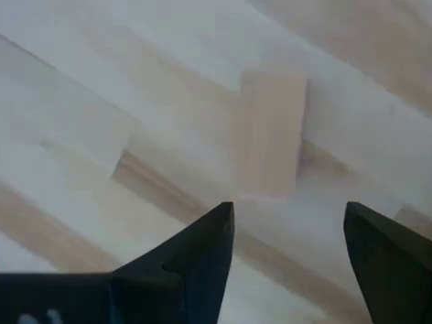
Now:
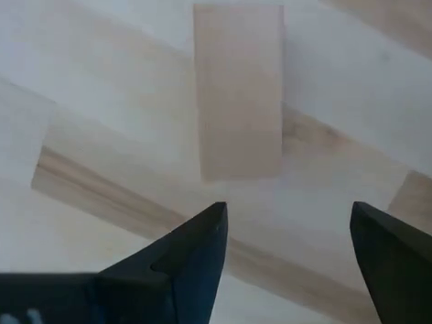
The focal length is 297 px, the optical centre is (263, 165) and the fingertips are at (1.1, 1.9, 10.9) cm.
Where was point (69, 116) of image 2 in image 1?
[145, 131]
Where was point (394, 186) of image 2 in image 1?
[390, 213]
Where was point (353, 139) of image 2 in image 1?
[359, 174]
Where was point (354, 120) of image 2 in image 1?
[362, 159]
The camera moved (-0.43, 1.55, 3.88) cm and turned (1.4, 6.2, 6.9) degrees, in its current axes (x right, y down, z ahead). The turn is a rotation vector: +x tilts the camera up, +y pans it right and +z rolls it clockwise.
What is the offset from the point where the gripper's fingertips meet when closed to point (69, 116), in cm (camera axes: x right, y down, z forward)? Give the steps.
In image 1: (145, 131)
Lens distortion: small
Corrected for the turn = (145, 131) rotated by (-1.4, -6.2, -6.9) degrees = (103, 154)
Disparity in y = 154 − 116 = 38 px
Pixels from centre = 154 − 165 = -11 px
Depth = (focal length × move down − pixels from centre × move ahead) / disparity = (297 × 1.55 − (-11) × 3.88) / 38 = (460.35 − (-42.68)) / 38 = 503.03 / 38 = 13.2 cm
Right of the camera = (x − centre x) × depth / focal length = (69 − 263) × 13.2 / 297 = -8.6 cm
Down from the camera = (y − centre y) × depth / focal length = (116 − 165) × 13.2 / 297 = -2.2 cm
Offset = (right, down, depth) − fingertips = (-8.6, -2.2, 13.2) − (1.1, 1.9, 10.9) = (-9.7, -4.1, 2.3) cm
Would the fingertips close on that exact spot? no
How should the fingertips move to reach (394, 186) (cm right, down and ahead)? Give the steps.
In image 1: (390, 213)
Lens distortion: small
Corrected for the turn = (390, 213) rotated by (-1.4, -6.2, -6.9) degrees = (359, 205)
Disparity in x = 359 − 394 = -35 px
Pixels from centre = 359 − 263 = 96 px
Depth = (focal length × move right − pixels from centre × move ahead) / disparity = (297 × (-0.43) − 96 × 3.88) / (-35) = (-127.71 − 372.48) / (-35) = -500.19 / (-35) = 14.3 cm
Right of the camera = (x − centre x) × depth / focal length = (394 − 263) × 14.3 / 297 = 6.3 cm
Down from the camera = (y − centre y) × depth / focal length = (186 − 165) × 14.3 / 297 = 1.0 cm
Offset = (right, down, depth) − fingertips = (6.3, 1.0, 14.3) − (1.1, 1.9, 10.9) = (5.2, -0.9, 3.4) cm
Would the fingertips close on that exact spot? no
